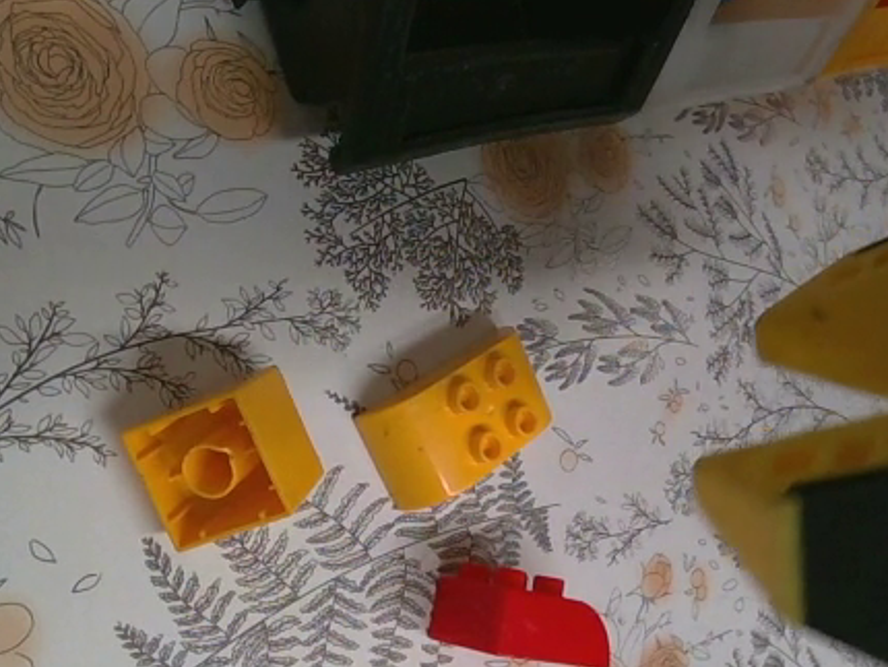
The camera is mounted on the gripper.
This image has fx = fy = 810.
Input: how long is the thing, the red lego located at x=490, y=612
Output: 5.3 cm.
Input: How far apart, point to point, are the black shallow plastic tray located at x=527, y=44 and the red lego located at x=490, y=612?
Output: 15.5 cm.
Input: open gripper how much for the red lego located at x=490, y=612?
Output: 1.9 cm.
